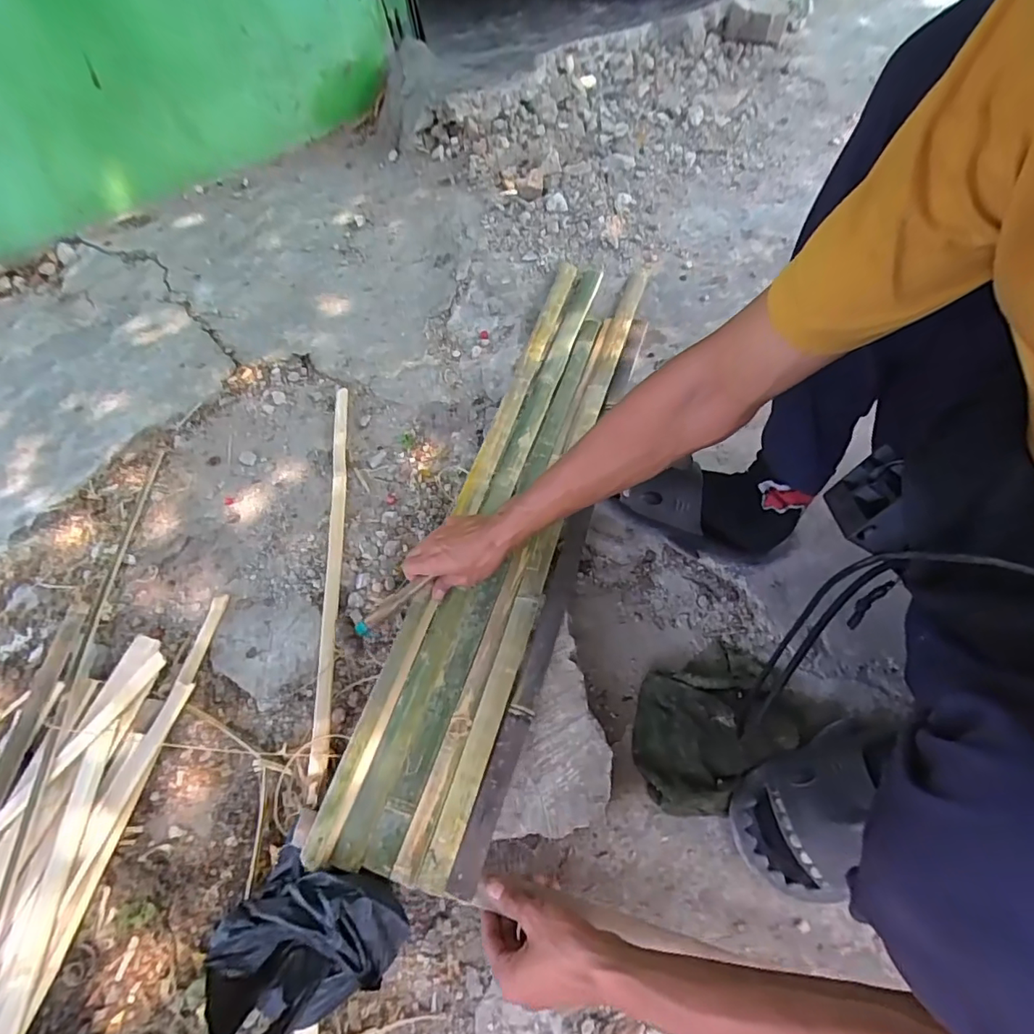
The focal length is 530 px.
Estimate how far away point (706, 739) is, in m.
0.583
